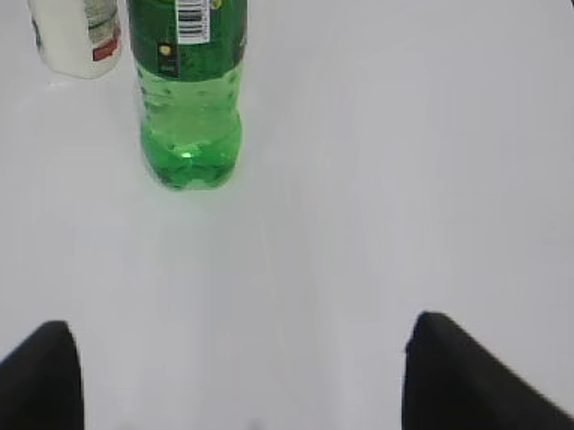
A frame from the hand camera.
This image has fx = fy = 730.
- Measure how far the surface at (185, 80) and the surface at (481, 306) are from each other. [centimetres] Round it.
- 19 centimeters.
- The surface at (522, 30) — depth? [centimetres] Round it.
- 54 centimeters.
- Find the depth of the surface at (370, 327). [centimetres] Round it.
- 38 centimeters.
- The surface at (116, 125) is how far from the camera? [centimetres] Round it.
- 46 centimeters.
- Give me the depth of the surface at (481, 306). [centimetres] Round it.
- 39 centimeters.
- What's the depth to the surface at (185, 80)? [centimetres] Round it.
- 36 centimeters.
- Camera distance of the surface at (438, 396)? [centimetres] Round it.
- 10 centimeters.
